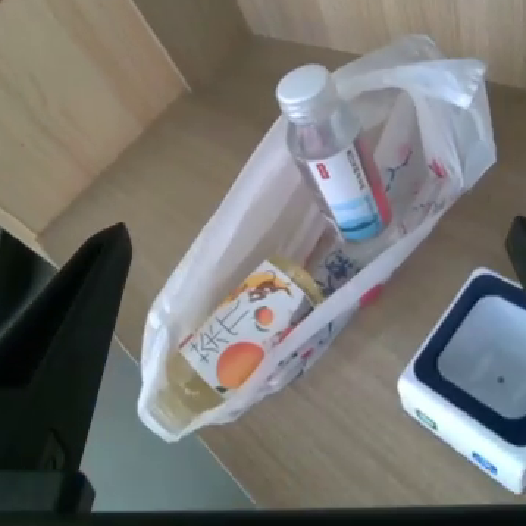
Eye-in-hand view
**Question:** Check whether the white cap measures more than 2.1cm from side to side.
**Answer:** Yes

**Question:** which one is more distant the white shopping bag at [415, 91] or the white cap
Use a full sentence.
**Answer:** Comparing the white cap and the white shopping bag at [415, 91], the more distant object is the white shopping bag.

**Question:** Need depth of the bottle at [329, 150] from the camera. I need it in cm. Use a full sentence.
**Answer:** Measured from the camera, the bottle at [329, 150] is 35.5cm away.

